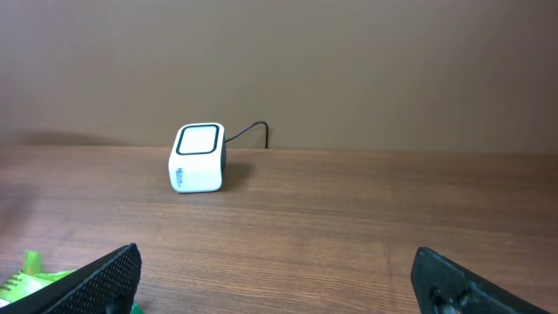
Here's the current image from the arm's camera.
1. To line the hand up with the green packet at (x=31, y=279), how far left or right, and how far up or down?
To center the green packet at (x=31, y=279) on the tool axis, the gripper moves 9.6 in to the left and 6.1 in down.
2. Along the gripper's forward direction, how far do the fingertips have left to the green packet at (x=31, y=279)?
Looking down the gripper's axis, the fingertips are behind the green packet at (x=31, y=279) by 5.1 in.
